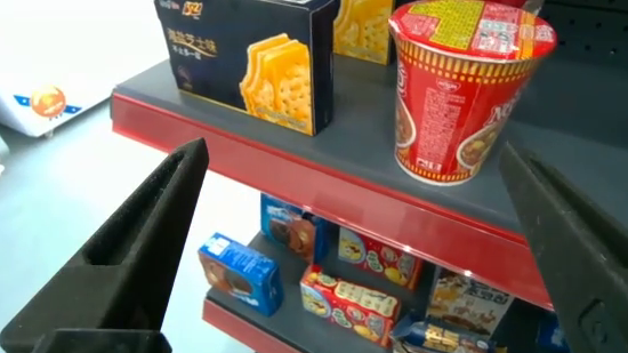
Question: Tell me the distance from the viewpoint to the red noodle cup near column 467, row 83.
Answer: 8.0 in

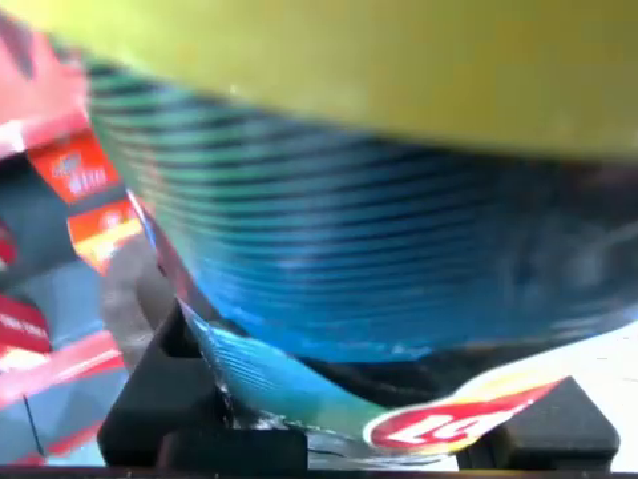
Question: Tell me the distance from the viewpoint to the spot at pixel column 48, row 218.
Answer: 22.1 in

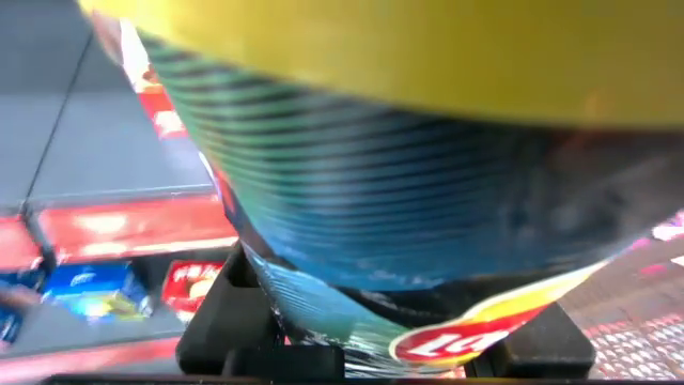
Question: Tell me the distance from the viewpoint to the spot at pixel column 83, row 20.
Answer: 14.7 in

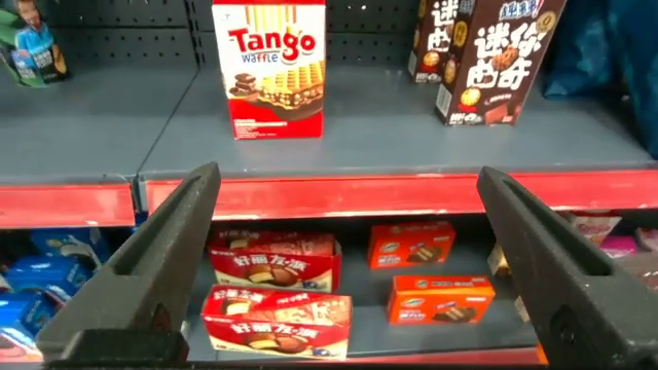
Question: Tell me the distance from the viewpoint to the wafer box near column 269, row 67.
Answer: 12.6 in

